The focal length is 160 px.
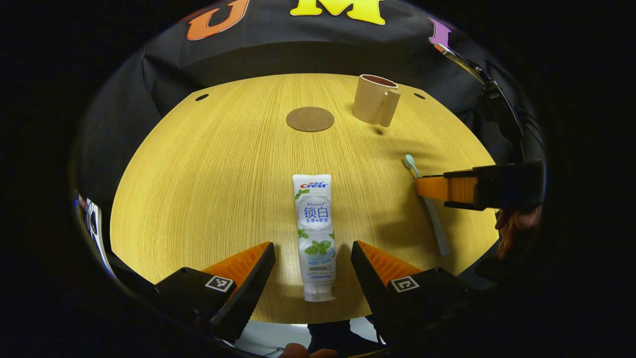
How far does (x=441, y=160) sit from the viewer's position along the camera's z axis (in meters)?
0.237

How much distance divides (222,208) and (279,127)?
172 mm

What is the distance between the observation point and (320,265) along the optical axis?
116 mm

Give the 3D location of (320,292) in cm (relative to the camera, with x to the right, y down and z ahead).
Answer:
(0.3, 11.3, 10.7)

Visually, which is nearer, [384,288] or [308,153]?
[384,288]

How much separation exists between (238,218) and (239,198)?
0.028 m

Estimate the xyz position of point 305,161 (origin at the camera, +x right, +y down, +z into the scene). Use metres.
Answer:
(-0.016, -0.029, 0.206)

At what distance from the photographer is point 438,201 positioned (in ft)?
0.605

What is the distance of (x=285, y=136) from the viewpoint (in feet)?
0.765

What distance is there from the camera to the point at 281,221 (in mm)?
159

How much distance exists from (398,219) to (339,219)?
2.94 inches

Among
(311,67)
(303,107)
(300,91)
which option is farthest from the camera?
(311,67)

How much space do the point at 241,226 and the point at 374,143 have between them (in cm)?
23.4

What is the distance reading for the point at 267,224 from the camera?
0.509 feet

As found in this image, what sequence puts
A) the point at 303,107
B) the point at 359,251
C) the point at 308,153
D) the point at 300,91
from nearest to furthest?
the point at 359,251 < the point at 308,153 < the point at 303,107 < the point at 300,91

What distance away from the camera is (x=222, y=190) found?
0.566 ft

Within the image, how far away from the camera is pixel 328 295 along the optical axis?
0.107 meters

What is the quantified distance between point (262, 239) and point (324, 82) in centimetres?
49.2

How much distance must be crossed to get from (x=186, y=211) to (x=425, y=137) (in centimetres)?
45.0

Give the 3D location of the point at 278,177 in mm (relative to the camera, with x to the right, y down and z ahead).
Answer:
(-48, -5, 189)

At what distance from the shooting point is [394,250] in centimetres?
14.5

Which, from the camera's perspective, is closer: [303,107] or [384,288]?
[384,288]
